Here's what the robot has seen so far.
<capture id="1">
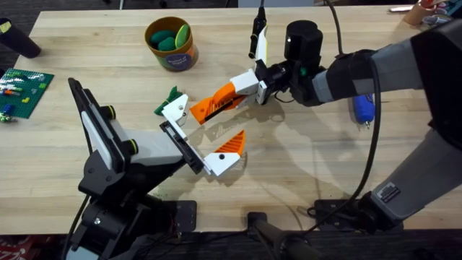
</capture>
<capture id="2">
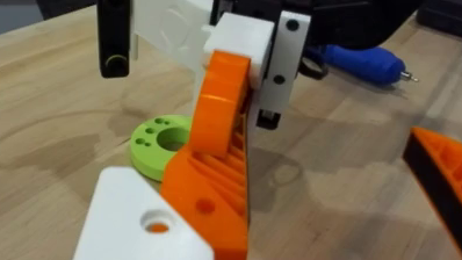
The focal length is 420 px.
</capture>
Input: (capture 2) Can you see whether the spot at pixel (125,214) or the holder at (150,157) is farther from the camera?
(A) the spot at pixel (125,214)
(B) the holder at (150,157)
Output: B
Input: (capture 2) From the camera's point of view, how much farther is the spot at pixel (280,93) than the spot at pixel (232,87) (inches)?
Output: 4 inches
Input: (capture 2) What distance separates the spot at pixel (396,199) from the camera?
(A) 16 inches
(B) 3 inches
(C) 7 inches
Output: A
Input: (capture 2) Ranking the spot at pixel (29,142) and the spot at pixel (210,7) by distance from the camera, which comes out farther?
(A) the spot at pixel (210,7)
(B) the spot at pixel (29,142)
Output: B
